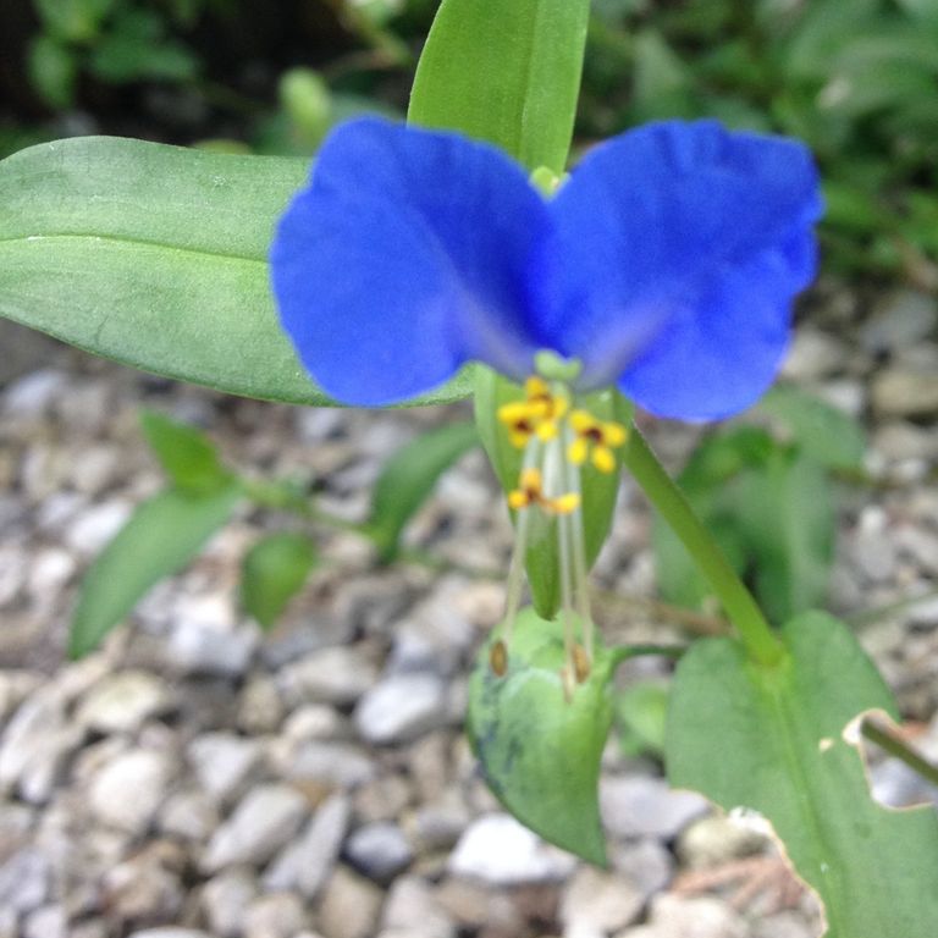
Operator: How big is the blue flower at (x=552, y=265) along its longest side? (Unit: centimetres)
Robot: The actual length of the blue flower at (x=552, y=265) is close to 2.4 centimetres.
Operator: Estimate the distance from the camera to the narrow lance-shaped leaf at (x=523, y=5). (Unit: centimetres)
Robot: The narrow lance-shaped leaf at (x=523, y=5) appears at a camera distance of 10.8 centimetres.
Operator: distance camera the flower stem at (x=702, y=551)
(Unit: centimetres)
Robot: The z-distance from the camera to the flower stem at (x=702, y=551) is 11.2 centimetres.
Operator: For my lab report, what is the width of the blue petal at (x=679, y=264)? (Unit: centimetres)
Robot: The breadth of the blue petal at (x=679, y=264) is about 1.2 centimetres.
